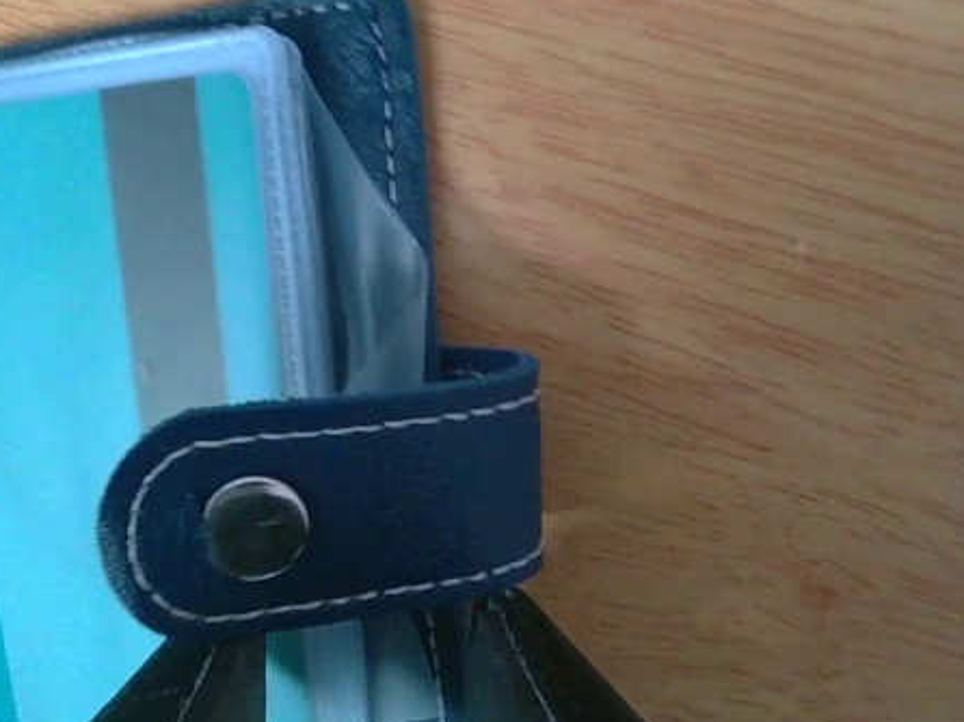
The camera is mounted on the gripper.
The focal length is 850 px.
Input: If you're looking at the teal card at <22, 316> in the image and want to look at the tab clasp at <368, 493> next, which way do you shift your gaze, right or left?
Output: right
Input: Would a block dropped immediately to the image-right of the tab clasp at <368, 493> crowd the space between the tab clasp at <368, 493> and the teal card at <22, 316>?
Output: no
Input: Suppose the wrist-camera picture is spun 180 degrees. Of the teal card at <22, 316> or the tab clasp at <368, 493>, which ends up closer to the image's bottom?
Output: the teal card
